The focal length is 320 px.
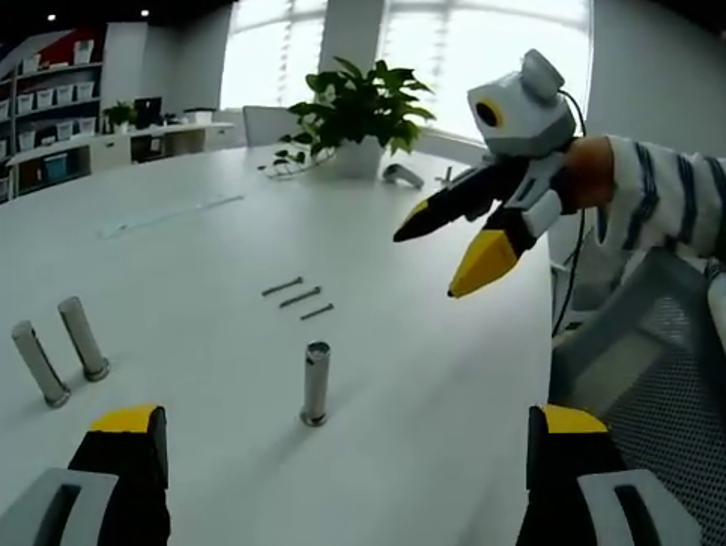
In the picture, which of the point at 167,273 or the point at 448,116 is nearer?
the point at 167,273

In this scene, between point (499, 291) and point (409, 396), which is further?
point (499, 291)

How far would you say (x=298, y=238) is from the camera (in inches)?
17.35

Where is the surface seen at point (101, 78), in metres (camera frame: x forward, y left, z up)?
(2.747, 3.700, 2.833)

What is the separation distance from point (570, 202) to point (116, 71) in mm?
5484

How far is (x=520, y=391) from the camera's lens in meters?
0.235

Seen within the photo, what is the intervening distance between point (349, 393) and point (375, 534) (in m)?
0.106

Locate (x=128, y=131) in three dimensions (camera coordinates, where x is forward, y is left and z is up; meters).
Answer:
(2.295, 2.301, 1.421)

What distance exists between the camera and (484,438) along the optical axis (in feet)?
0.629

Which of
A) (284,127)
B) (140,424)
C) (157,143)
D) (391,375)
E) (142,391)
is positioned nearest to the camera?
(140,424)

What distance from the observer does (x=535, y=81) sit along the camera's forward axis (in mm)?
170

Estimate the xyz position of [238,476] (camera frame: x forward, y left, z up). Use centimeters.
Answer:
(14.4, 6.9, -11.6)

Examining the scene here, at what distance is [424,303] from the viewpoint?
1.119 ft

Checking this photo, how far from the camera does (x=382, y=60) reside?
76.3 cm

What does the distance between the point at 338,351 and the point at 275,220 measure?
0.999 ft

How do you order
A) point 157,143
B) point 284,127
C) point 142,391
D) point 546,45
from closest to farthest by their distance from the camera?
point 142,391 → point 284,127 → point 546,45 → point 157,143

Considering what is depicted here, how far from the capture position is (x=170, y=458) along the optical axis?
0.457ft

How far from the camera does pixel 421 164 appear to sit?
1.324 m

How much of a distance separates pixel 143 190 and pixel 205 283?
0.457 m

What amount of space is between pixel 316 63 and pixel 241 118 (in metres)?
1.221

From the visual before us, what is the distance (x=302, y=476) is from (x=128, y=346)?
0.176m

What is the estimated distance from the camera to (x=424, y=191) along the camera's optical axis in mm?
845

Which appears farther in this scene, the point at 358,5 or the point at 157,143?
the point at 157,143
